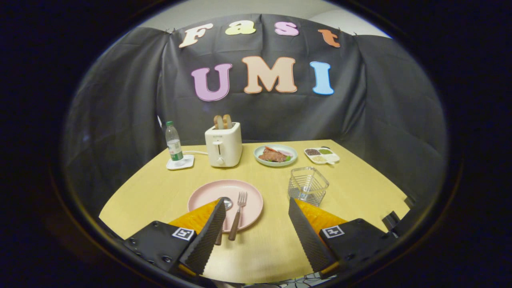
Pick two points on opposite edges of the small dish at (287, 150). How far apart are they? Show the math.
Physical span ≈ 20.5 cm
Edge pixels: (254, 155), (297, 155)
Span in pixels = 297 − 254 = 43 px
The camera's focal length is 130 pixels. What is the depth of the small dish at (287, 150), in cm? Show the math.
Distance = focal length × physical span ÷ span in pixels = 130 × 20.5 ÷ 43 = 62.0 cm
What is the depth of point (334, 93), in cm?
74.7
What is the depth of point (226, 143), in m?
0.479
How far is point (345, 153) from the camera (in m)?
0.619
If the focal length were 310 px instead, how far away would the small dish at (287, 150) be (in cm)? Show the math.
Distance = focal length × physical span ÷ span in pixels = 310 × 20.5 ÷ 43 = 147.8 cm
